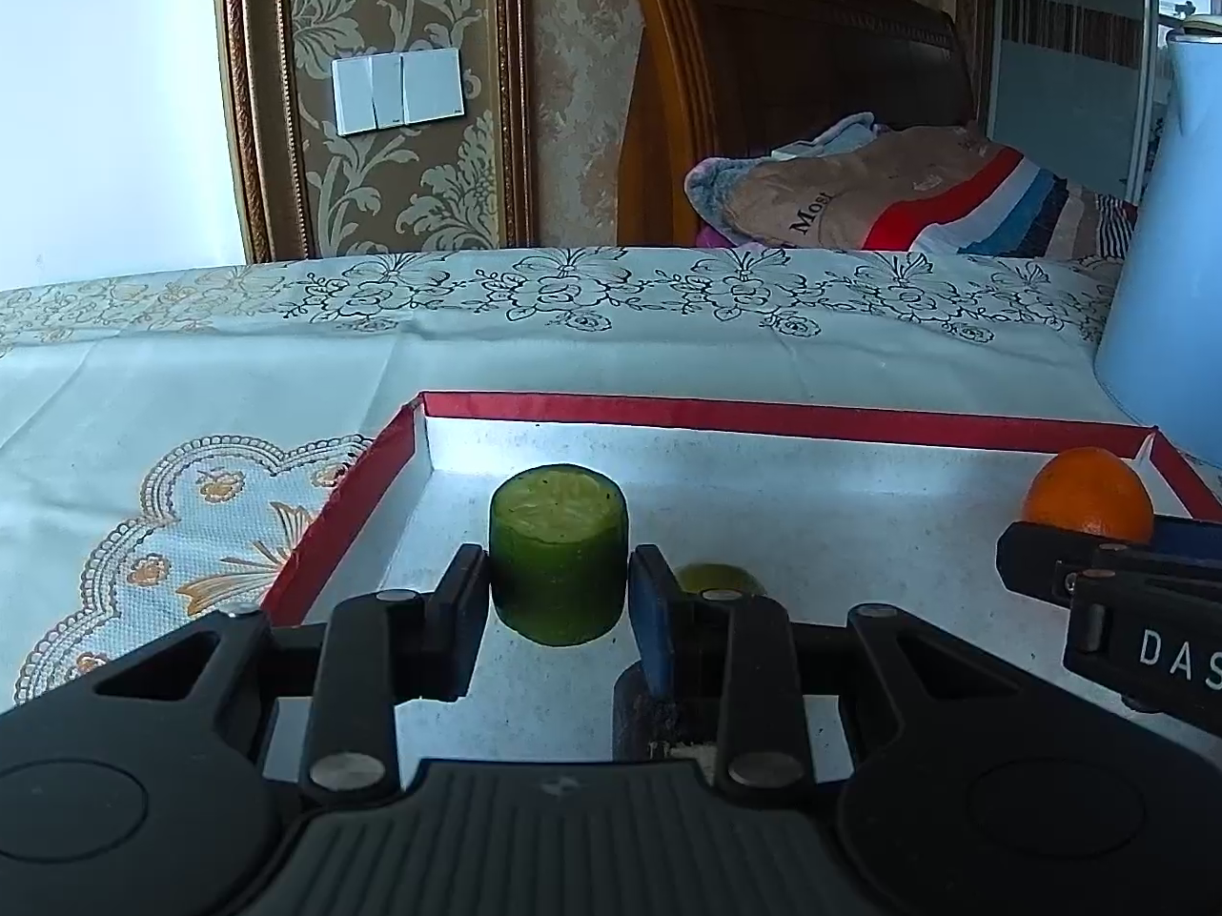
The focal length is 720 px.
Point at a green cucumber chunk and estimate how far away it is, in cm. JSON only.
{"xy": [560, 567], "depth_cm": 14.1}
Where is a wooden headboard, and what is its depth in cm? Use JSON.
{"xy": [785, 71], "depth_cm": 121.0}
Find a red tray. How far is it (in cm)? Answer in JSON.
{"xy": [756, 415], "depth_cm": 25.3}
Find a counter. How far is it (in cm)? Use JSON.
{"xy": [89, 423], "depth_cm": 30.5}
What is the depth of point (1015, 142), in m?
2.764
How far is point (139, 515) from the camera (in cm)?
24.7
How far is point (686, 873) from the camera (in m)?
0.047
